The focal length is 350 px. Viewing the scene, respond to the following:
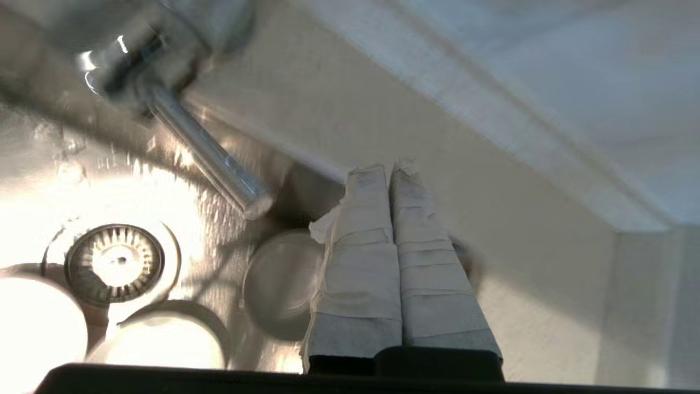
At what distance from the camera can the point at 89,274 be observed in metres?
0.345

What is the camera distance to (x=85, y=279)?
1.127ft

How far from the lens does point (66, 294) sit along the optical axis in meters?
0.335

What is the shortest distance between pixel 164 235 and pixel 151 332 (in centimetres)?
10.1

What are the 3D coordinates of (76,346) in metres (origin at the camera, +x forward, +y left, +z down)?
(0.335, 0.265, 0.143)

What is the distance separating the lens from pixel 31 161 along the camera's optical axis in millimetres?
338

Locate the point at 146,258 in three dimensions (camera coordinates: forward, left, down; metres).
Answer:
(0.370, 0.218, 0.063)

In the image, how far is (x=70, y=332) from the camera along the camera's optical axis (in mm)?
334

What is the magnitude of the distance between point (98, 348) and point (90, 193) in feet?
0.506

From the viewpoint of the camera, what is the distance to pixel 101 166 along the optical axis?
1.191 feet

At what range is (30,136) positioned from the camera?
0.340 meters

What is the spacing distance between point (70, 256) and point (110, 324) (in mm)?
77

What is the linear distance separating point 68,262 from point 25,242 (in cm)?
3.9

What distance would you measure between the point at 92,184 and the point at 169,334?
0.572 feet

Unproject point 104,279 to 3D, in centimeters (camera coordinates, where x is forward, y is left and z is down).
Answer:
(35.0, 24.9, 8.2)

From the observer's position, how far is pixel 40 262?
0.330 metres

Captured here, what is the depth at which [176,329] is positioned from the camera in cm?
37.2

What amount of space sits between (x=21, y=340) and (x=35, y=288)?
0.046 metres
